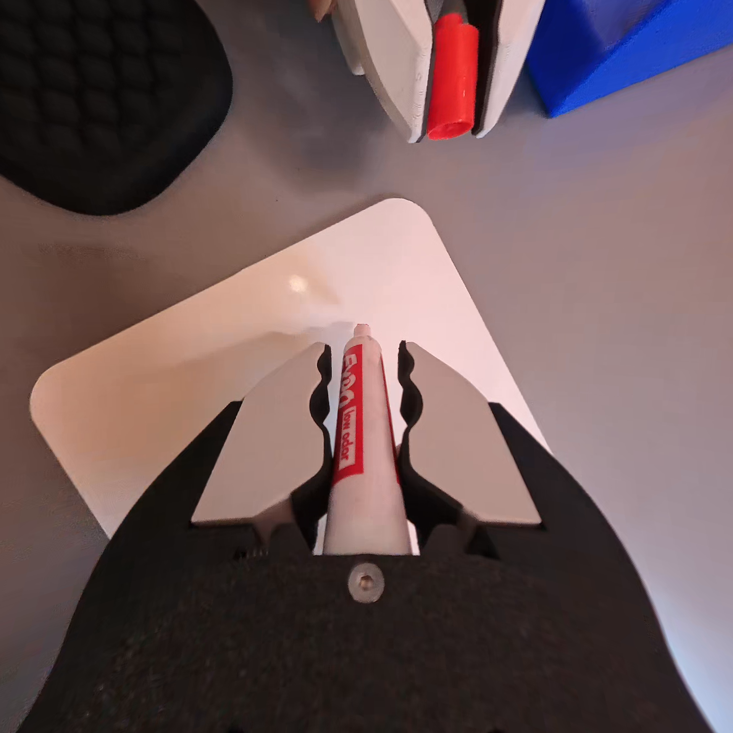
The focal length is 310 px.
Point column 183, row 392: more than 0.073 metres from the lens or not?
Yes.
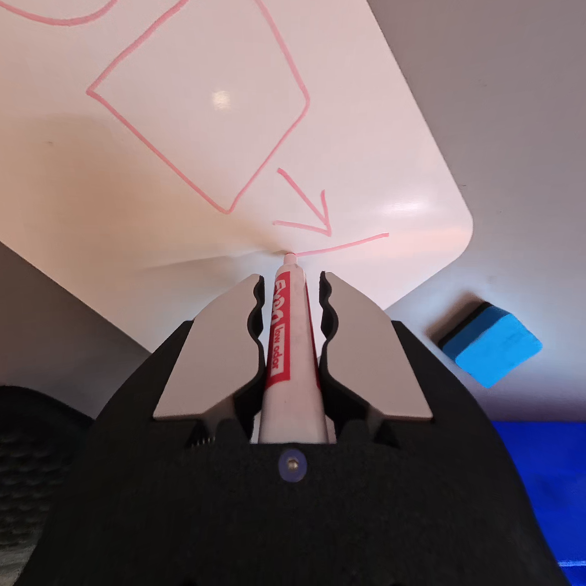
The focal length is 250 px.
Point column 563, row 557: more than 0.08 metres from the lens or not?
Yes.
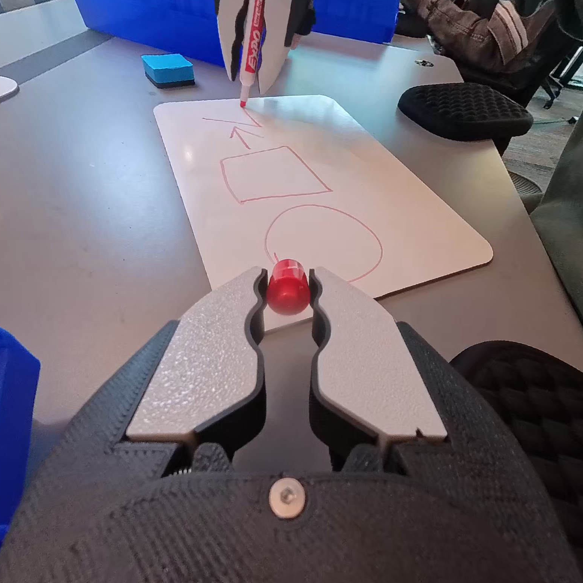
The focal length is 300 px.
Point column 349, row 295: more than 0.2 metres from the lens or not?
No.
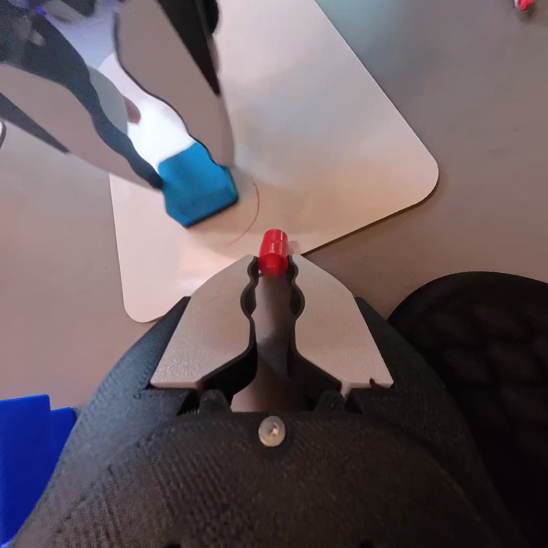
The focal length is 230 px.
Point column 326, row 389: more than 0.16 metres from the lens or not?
No.
